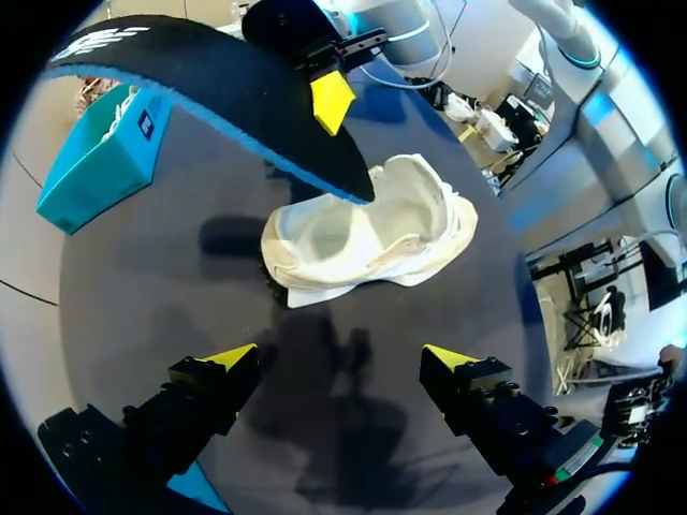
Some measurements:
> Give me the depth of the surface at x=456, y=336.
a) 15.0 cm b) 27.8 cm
b)
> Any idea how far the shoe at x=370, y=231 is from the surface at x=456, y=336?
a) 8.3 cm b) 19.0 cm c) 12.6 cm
b)
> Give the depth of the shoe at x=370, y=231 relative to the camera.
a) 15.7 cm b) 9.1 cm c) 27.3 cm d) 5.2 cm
c)
